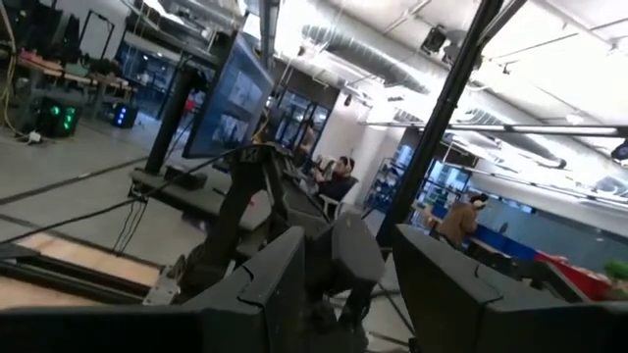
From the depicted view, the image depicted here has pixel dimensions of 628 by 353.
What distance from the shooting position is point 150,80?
16.500 ft

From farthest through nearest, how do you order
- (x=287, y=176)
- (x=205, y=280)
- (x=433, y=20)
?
(x=433, y=20)
(x=205, y=280)
(x=287, y=176)

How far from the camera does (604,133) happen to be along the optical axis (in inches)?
99.45

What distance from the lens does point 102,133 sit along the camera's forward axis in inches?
192.05

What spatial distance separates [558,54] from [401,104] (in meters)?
2.239

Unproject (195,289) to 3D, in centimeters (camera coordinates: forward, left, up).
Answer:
(68.4, 26.2, -23.8)

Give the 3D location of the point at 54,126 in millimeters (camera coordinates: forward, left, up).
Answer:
(3795, 3167, 637)

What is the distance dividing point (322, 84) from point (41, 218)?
13.103 ft

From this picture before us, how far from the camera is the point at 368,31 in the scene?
3952mm

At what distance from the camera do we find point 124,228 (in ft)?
8.641

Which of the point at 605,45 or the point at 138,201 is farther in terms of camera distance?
the point at 605,45

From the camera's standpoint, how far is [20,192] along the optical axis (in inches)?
97.54

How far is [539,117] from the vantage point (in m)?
4.202

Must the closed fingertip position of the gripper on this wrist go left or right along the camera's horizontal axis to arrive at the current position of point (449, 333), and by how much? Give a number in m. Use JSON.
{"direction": "right", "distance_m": 0.019}

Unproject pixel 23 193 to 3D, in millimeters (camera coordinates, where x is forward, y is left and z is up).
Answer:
(2476, 2312, -110)

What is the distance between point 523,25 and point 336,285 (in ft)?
11.424

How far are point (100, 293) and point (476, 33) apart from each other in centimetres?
94.6

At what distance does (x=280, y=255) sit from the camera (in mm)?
80

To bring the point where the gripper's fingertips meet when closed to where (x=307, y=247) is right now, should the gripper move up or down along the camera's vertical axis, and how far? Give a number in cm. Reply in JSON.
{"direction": "down", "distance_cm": 5.2}

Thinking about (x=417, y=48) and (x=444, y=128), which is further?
(x=417, y=48)

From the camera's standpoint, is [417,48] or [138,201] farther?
[417,48]

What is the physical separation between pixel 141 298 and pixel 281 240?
0.723 m

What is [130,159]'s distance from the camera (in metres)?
4.299

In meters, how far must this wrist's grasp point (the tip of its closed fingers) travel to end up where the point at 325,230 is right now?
0.211

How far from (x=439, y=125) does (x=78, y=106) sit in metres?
4.774

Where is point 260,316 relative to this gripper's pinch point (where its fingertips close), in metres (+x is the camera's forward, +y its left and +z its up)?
(-0.053, 0.020, -0.005)

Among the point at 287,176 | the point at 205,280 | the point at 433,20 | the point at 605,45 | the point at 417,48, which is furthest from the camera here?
the point at 417,48
